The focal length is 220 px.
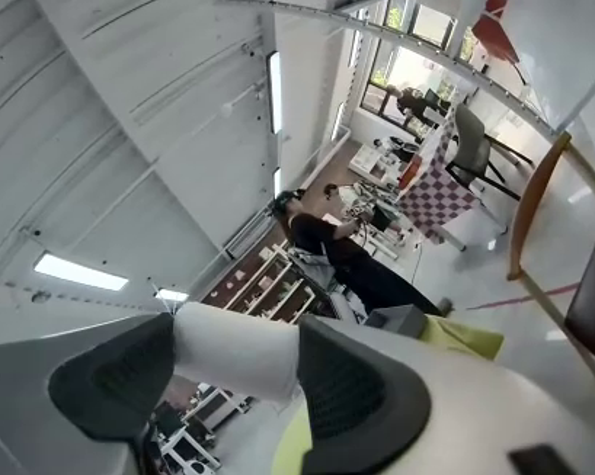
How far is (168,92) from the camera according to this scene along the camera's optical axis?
1477 millimetres

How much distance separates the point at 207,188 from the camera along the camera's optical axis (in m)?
2.939

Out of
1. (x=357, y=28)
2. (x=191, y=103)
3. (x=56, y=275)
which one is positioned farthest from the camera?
(x=191, y=103)

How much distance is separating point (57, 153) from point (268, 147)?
125.77 inches

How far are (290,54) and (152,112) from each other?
84.69 inches

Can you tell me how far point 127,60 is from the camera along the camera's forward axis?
0.984 meters

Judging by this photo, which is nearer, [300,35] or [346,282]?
[346,282]

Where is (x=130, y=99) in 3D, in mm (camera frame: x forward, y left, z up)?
(1217, 1304, 1132)

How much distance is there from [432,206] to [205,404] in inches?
224.24

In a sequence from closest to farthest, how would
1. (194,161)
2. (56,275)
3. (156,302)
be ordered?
(56,275)
(194,161)
(156,302)

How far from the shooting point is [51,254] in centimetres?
101.5

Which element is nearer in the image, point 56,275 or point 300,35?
point 56,275

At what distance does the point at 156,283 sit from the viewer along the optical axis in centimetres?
338.4

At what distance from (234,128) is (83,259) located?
8.330ft

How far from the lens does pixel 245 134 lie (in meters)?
2.888

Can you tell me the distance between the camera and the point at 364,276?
4.701 feet

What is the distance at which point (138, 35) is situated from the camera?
927 millimetres

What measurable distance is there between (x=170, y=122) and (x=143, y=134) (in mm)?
320

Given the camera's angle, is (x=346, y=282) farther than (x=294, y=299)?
No

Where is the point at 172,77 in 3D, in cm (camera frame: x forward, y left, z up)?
(141.7, 103.6, 143.3)

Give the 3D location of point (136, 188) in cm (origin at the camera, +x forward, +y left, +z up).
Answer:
(185.1, 168.0, 50.5)

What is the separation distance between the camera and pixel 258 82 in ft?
7.828

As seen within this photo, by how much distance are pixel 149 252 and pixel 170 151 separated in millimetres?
1613
